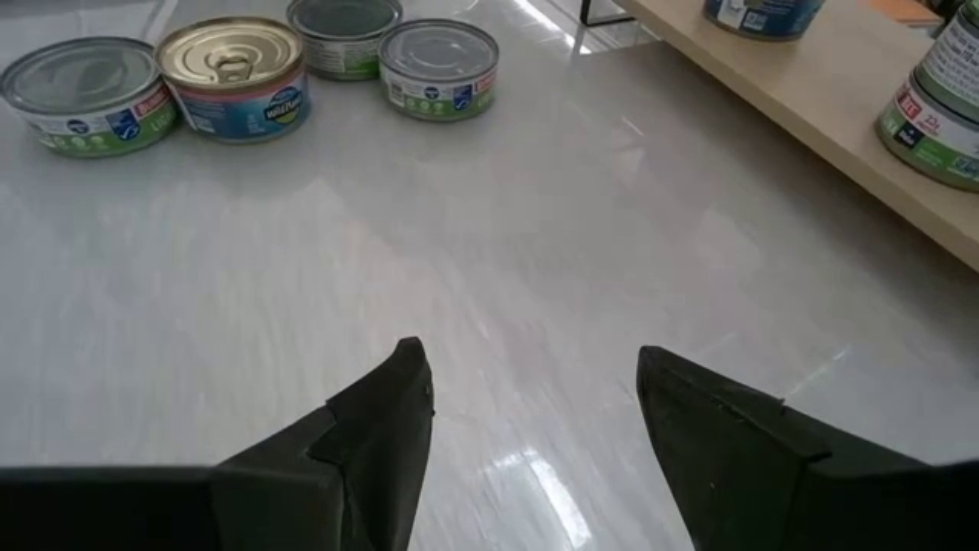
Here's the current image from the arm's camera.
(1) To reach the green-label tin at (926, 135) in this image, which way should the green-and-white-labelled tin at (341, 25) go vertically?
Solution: Down.
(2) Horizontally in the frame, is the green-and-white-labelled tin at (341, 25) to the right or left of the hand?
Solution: Left.
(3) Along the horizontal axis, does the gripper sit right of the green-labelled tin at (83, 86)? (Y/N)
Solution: Y.
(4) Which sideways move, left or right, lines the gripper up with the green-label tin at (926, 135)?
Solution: Right.
